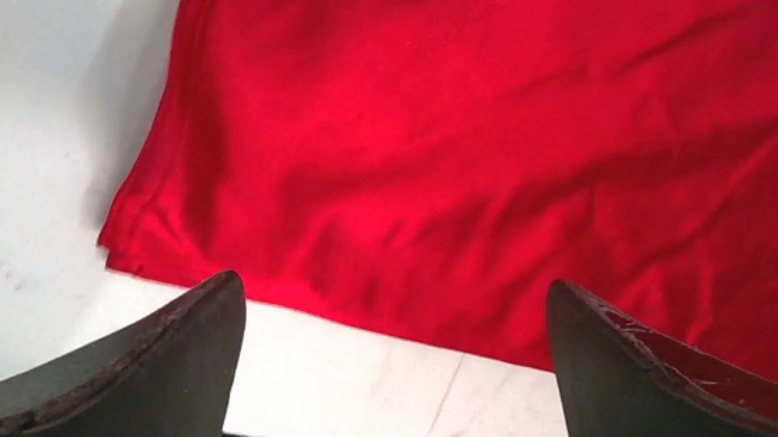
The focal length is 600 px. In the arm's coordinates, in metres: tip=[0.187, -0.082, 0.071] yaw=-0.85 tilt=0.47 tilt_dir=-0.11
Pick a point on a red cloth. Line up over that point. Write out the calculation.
Red cloth: pixel (620, 86)
Spot straight below the gripper: (328, 183)
Error right in the image ≈ 0.109 m
Error up in the image ≈ 0.019 m
Image right, in the arm's axes = (cos(yaw), sin(yaw)) = (cos(-0.85), sin(-0.85)) = (0.660, -0.751)
Image up, in the arm's axes = (-sin(yaw), cos(yaw)) = (0.751, 0.660)
Move = error right × image right + error up × image up = 0.109 × (0.660, -0.751) + 0.019 × (0.751, 0.660) = (0.086, -0.069) m
New position = tip + move = (0.187, -0.082) + (0.086, -0.069) = (0.273, -0.151) m
Distance to move = √(0.086² + (-0.069)²) = 0.110 m
Already lined up (within 0.02 m)? 0.110 ≥ 0.02, so no
